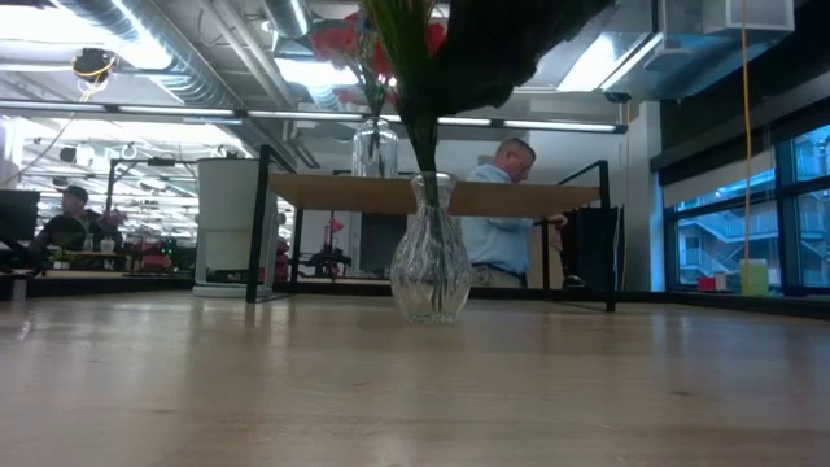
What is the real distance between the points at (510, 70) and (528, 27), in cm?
14.8
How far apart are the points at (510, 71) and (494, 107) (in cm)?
3.1
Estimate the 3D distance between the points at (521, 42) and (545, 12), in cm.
2.0
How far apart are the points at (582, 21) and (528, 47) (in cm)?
8.1
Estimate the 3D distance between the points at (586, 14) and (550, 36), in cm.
2.5
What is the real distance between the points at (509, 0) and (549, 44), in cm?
9.3
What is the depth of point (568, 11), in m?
0.280
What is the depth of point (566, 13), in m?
0.281
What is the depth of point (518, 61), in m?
0.317
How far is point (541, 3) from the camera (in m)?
0.212
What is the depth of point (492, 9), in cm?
25.3
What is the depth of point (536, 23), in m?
0.216
